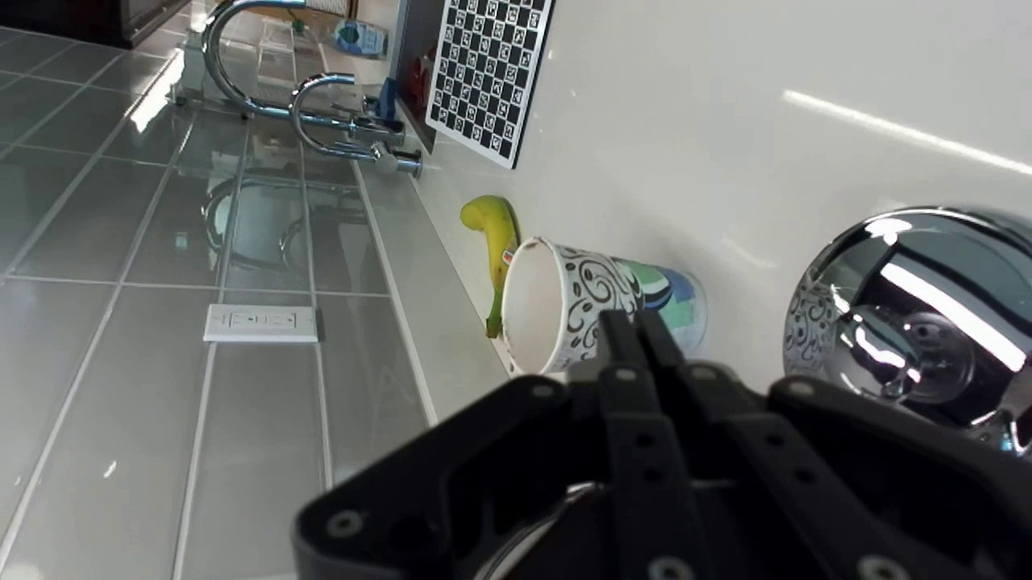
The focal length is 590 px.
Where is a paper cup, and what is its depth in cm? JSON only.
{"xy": [568, 283], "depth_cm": 33.2}
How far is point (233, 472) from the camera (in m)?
0.496
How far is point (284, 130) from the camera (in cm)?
137.5
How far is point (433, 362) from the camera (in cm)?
68.9
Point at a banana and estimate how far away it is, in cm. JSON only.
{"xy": [485, 214], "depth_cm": 70.3}
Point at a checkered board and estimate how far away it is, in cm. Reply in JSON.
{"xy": [493, 29], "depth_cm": 70.6}
